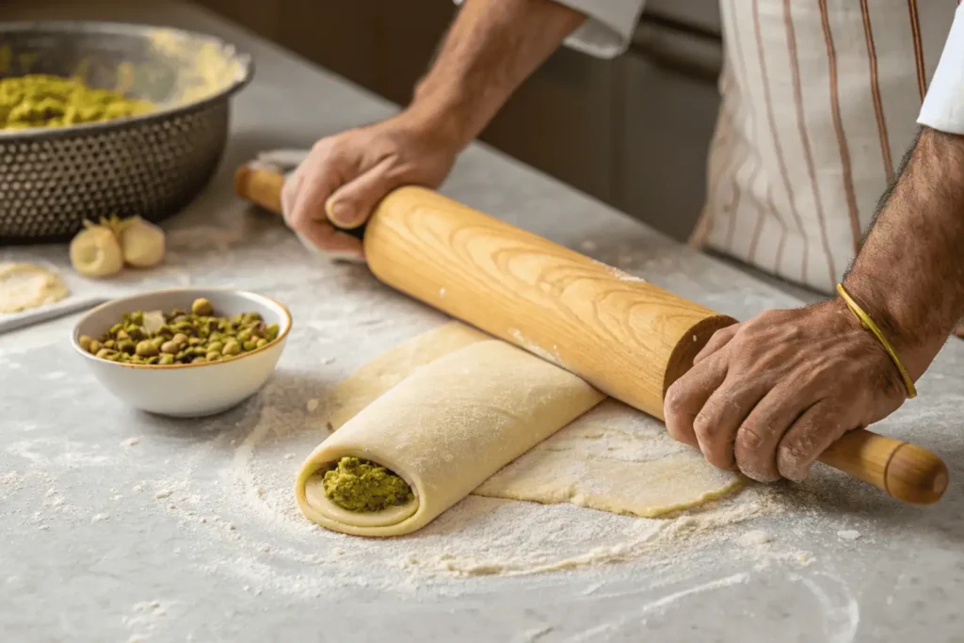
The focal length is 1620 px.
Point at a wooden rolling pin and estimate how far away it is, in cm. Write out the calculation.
Location: (572, 311)
Edges: (245, 166), (944, 484)
Apparent span = √((944 - 245)² + (484 - 166)²) = 768 px
True span ≈ 45.9 cm
Depth = focal length · true span / apparent span = 1620 · 45.9 / 768 = 96.8 cm
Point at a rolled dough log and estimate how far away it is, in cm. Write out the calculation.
Location: (445, 433)
Edges: (301, 508), (567, 372)
Apparent span = √((567 - 301)² + (508 - 372)²) = 299 px
True span ≈ 16.3 cm
Depth = focal length · true span / apparent span = 1620 · 16.3 / 299 = 88.3 cm
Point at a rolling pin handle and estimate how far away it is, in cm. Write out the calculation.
Location: (269, 191)
Edges: (234, 173), (363, 236)
Apparent span = √((363 - 234)² + (236 - 173)²) = 144 px
True span ≈ 10.6 cm
Depth = focal length · true span / apparent span = 1620 · 10.6 / 144 = 119.2 cm
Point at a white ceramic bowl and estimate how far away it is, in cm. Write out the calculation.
Location: (186, 377)
Edges: (88, 361), (282, 348)
Apparent span = √((282 - 88)² + (361 - 348)²) = 194 px
True span ≈ 11.1 cm
Depth = focal length · true span / apparent span = 1620 · 11.1 / 194 = 92.7 cm
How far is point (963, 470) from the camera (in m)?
0.87
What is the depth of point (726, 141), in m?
1.19
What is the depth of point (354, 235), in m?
1.12
